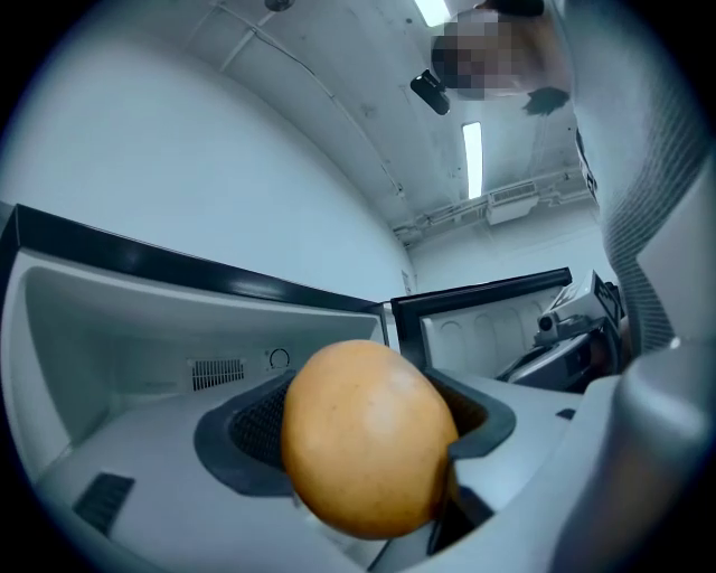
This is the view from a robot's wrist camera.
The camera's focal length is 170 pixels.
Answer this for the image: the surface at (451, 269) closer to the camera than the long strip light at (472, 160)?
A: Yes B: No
B
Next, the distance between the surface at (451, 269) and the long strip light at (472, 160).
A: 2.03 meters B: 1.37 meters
A
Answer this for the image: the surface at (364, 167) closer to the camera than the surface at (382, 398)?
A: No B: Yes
A
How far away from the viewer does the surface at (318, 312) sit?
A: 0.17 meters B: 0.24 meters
A
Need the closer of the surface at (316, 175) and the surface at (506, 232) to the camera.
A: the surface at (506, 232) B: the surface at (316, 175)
B
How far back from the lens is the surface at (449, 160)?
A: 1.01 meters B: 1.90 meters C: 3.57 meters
B
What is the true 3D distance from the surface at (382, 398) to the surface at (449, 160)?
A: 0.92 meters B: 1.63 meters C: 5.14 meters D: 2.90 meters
D
